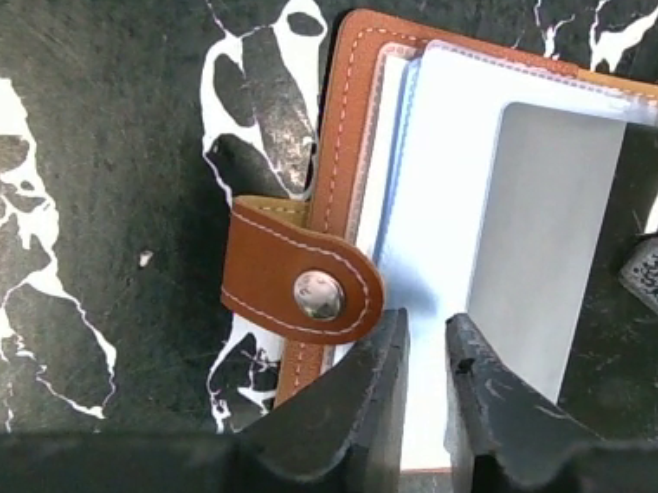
Prompt: How far are the pincers' tips from the brown card holder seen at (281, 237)?
Response: 4.0 cm

